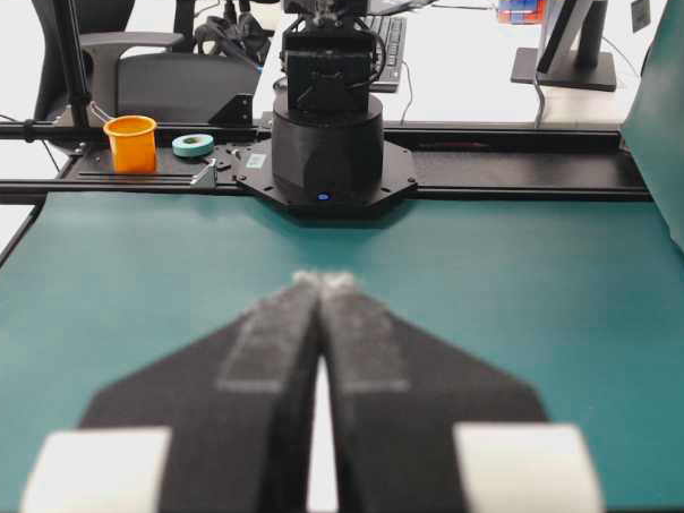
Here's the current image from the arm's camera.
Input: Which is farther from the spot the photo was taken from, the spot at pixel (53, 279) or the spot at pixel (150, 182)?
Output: the spot at pixel (150, 182)
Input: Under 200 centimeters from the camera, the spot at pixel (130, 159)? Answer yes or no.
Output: yes
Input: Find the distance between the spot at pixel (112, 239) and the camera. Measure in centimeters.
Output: roughly 72.9 centimeters
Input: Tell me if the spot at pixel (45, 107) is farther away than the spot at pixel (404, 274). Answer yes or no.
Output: yes
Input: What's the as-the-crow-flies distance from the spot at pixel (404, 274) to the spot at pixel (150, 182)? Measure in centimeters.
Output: roughly 32.9 centimeters
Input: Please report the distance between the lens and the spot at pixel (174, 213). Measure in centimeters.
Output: roughly 78.1 centimeters
